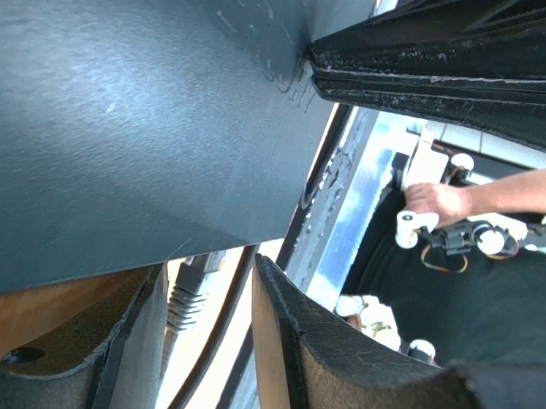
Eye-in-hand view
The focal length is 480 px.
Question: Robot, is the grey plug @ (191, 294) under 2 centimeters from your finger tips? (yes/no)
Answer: yes

